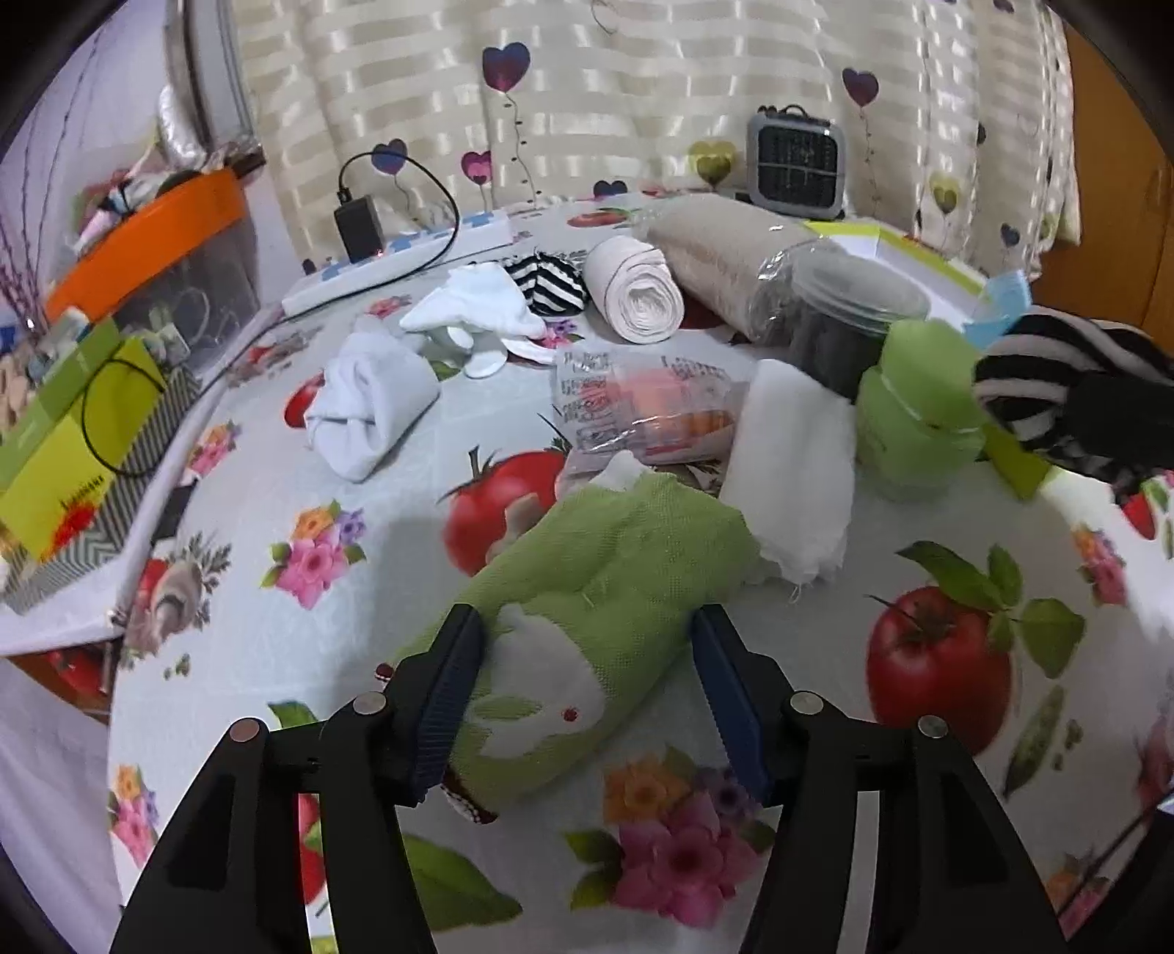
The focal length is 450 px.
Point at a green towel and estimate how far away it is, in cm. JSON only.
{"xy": [585, 607], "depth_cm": 11.5}
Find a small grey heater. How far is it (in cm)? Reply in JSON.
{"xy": [797, 160], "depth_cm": 36.7}
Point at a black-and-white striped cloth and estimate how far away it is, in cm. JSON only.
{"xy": [552, 286], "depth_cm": 25.7}
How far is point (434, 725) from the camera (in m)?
0.077
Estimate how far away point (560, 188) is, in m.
0.486
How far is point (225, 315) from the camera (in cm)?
39.1
